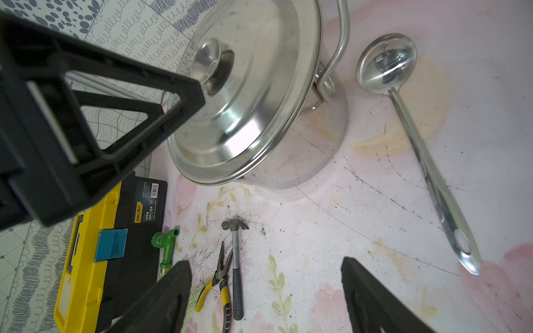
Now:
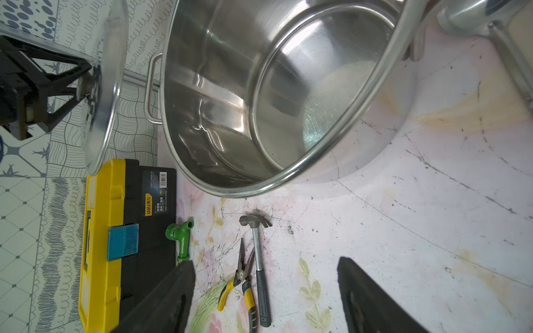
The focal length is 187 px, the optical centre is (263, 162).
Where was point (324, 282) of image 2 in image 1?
[287, 273]
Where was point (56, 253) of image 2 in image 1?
[39, 257]
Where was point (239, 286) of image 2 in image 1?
[217, 286]
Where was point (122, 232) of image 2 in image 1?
[112, 235]
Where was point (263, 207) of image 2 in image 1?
[242, 213]
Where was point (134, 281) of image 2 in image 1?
[116, 284]
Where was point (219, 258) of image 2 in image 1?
[200, 262]
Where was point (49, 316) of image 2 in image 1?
[21, 322]
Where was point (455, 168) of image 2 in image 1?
[373, 179]
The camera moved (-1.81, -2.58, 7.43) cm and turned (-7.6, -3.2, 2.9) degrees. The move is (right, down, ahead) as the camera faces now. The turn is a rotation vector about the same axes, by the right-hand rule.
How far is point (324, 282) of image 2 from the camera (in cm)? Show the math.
Match in image 1: (287, 273)
Lens distortion: small, but non-square pixels can throw off triangulation
Depth: about 25.9 cm
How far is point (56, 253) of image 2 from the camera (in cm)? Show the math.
Match in image 1: (39, 257)
Lens distortion: small, but non-square pixels can throw off triangulation
Depth: about 48.6 cm
